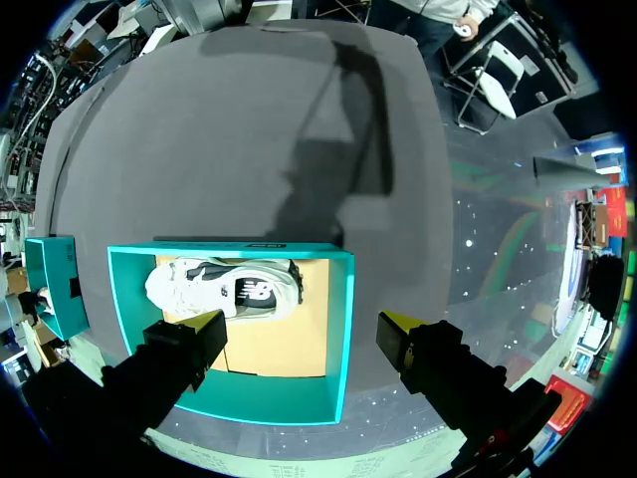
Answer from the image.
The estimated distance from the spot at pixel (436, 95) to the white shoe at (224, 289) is 184 cm.
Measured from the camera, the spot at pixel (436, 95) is 114 cm away.
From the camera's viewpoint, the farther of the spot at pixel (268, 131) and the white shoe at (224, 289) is the spot at pixel (268, 131).
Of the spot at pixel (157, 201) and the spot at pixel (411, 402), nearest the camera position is the spot at pixel (157, 201).
